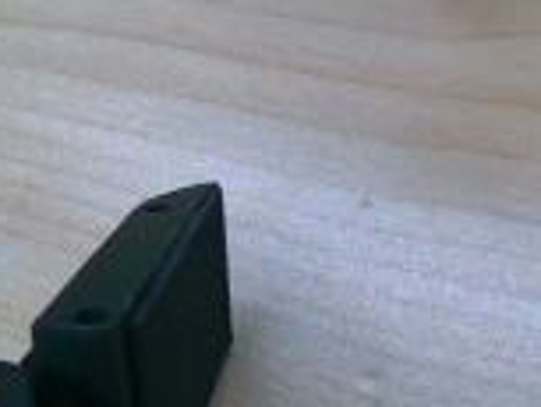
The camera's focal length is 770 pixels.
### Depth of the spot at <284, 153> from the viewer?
Depth: 0.124 metres.

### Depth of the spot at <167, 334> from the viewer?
Depth: 0.075 metres.

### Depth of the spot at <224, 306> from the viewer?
Depth: 0.106 metres.

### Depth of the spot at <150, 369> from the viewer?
Depth: 0.070 metres.

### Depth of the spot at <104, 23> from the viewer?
Depth: 0.143 metres.

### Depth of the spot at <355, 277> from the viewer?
Depth: 0.112 metres.

